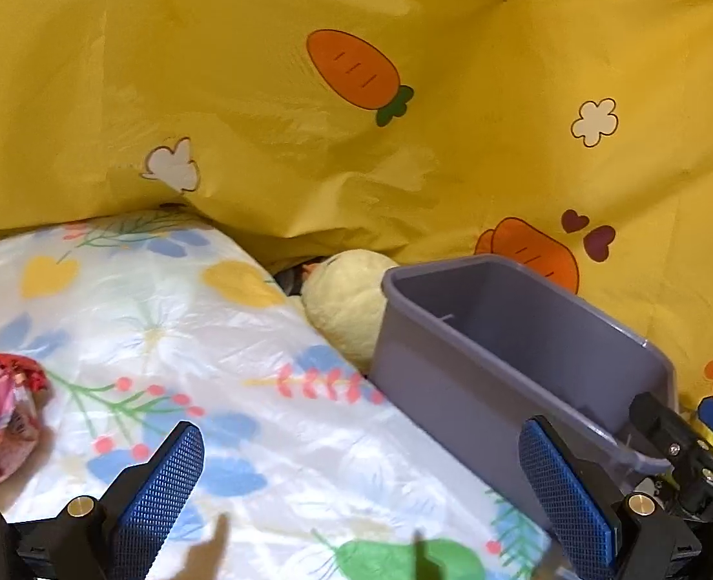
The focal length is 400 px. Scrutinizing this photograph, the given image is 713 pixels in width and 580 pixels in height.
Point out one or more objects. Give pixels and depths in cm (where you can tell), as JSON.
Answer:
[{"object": "pale yellow plush toy", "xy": [347, 306], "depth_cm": 40.3}, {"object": "bin", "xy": [496, 357]}]

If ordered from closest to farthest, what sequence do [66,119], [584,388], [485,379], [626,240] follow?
[485,379] < [66,119] < [584,388] < [626,240]

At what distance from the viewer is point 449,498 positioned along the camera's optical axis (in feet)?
0.69

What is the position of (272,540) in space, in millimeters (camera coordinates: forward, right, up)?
(169, -44, -127)

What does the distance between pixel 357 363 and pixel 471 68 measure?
1.384 feet

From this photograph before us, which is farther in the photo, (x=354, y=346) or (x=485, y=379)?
(x=354, y=346)

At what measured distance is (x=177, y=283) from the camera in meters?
0.30

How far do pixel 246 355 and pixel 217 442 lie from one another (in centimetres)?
7.6

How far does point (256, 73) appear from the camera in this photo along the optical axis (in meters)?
0.37

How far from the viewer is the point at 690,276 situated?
0.34 m

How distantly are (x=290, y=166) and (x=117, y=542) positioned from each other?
0.45 metres

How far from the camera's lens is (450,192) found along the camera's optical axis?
0.55 metres

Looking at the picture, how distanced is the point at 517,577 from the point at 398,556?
0.07 meters

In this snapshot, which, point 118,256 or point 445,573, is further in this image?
point 118,256

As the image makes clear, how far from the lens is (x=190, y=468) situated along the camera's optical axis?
0.321ft

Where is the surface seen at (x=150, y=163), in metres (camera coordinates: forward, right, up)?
(0.298, -0.179, 0.113)

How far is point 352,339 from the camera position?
401 mm

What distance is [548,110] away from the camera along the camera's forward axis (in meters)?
0.42
